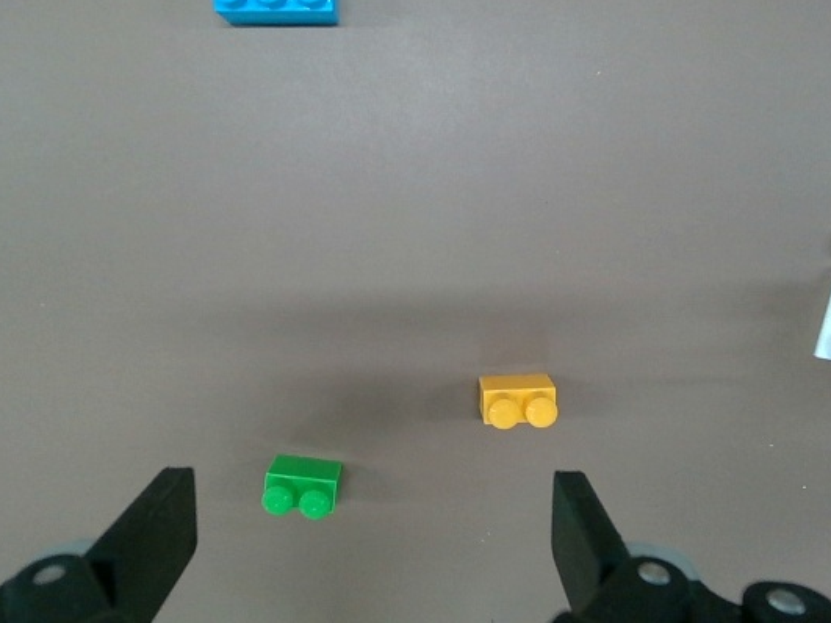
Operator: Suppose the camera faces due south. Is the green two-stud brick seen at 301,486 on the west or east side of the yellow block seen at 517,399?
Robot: east
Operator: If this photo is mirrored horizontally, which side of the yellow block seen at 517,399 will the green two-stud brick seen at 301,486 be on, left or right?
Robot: right
